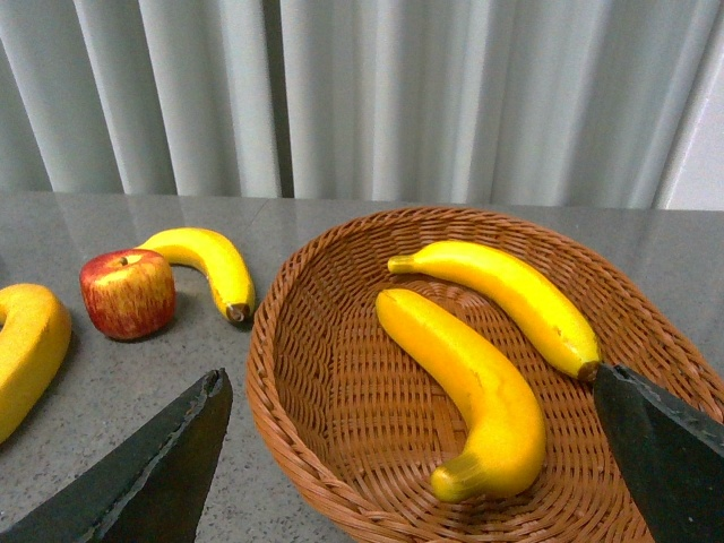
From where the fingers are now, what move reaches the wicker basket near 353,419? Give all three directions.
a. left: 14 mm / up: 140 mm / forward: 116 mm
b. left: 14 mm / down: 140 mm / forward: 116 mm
b. left: 14 mm / down: 140 mm / forward: 116 mm
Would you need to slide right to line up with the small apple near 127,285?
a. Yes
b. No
b. No
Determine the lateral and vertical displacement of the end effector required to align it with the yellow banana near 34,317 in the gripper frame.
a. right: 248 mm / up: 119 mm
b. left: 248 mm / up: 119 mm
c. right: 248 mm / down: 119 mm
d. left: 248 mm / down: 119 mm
d. left: 248 mm / down: 119 mm
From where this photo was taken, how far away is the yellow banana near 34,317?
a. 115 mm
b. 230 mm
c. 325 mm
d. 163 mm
c. 325 mm
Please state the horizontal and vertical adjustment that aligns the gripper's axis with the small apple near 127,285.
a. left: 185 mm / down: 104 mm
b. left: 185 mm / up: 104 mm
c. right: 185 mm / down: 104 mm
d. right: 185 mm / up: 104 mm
a. left: 185 mm / down: 104 mm
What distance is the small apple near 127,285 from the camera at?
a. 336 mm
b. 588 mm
a. 336 mm
